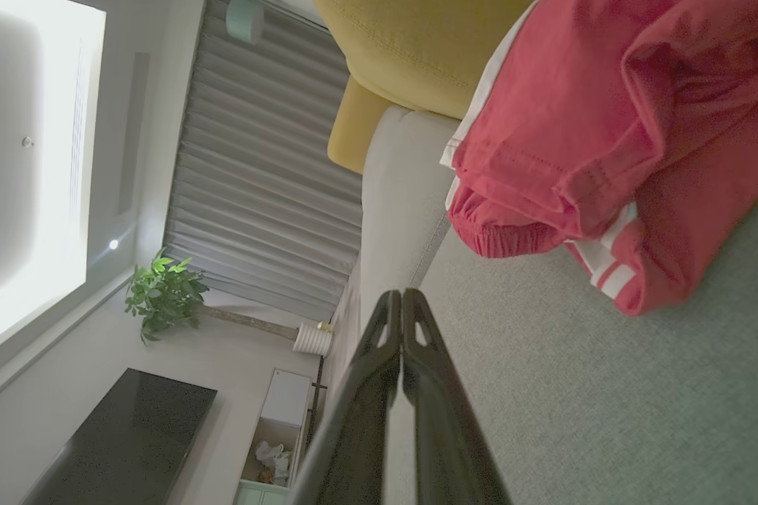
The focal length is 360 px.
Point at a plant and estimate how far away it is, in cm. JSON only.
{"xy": [165, 298], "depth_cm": 326.7}
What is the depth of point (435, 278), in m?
0.42
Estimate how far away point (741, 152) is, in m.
0.12
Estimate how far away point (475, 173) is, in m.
0.20
